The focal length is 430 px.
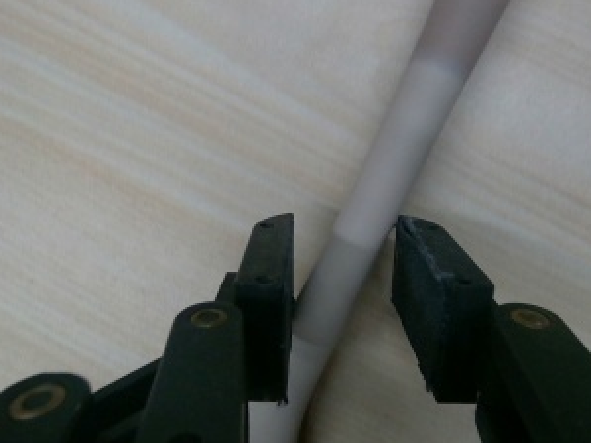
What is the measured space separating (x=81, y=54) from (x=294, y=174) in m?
0.073

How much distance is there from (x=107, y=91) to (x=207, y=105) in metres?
0.030

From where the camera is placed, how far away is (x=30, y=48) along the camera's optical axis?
5.09 inches

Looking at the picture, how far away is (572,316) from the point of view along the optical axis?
110 mm

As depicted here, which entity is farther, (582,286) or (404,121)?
(582,286)

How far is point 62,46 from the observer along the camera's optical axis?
5.05 inches

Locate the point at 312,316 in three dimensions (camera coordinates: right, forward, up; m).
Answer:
(0.004, 0.093, -0.021)

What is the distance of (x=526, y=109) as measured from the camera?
0.112 m

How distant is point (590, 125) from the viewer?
11.1cm

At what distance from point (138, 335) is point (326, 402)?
0.184 feet

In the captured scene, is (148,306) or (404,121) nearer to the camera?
(404,121)

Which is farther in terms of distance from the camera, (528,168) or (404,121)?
(528,168)

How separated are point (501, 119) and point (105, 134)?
0.365 feet

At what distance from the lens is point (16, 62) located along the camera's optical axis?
130 mm

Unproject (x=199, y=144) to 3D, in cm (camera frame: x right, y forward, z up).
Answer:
(-2.7, 12.2, 2.2)

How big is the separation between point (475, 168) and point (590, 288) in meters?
0.043

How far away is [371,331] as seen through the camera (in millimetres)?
116

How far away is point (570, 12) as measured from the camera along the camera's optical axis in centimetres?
11.2

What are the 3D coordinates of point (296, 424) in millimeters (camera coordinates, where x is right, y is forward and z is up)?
(0, 99, -47)

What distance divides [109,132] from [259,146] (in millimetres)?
44

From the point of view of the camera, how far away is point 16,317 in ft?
0.418
